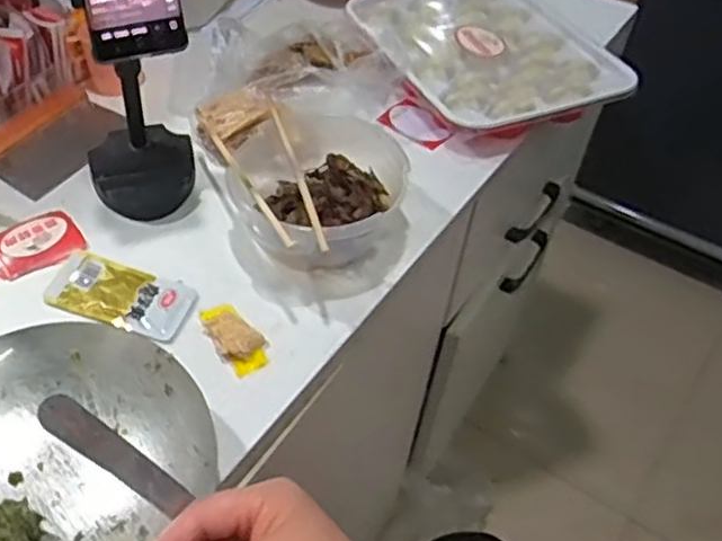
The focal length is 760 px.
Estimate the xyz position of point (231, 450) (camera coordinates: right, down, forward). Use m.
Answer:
(-0.096, 0.129, 0.551)

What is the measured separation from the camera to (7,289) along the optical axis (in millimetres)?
620

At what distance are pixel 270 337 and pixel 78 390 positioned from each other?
0.520 ft

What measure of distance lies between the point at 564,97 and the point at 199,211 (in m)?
0.39

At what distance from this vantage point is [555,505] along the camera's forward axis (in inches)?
54.01

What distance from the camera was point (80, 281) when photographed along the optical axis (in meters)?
0.63

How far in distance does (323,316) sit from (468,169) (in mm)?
234

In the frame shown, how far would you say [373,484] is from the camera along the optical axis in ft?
4.78

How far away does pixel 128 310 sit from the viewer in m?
0.62

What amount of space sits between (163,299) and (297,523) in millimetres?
296

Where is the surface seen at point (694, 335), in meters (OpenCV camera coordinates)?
(0.730, 0.141, 1.904)

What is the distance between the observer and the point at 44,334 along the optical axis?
0.55 meters

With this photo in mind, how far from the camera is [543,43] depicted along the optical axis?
90.5 cm

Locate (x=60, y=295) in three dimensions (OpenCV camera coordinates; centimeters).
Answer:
(-25.7, 2.2, 62.0)

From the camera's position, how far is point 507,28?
0.91 metres

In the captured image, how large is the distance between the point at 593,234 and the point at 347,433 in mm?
805

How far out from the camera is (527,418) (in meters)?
1.85

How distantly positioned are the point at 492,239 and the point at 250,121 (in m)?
0.41
